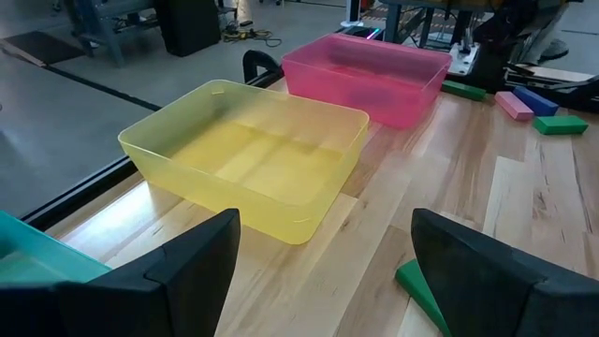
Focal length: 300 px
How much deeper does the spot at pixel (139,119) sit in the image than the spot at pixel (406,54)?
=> ~178.8 cm
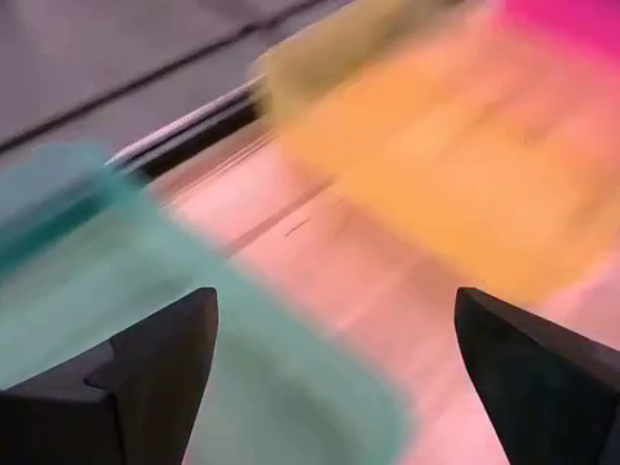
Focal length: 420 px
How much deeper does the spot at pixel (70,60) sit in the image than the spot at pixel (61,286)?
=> ~154.8 cm
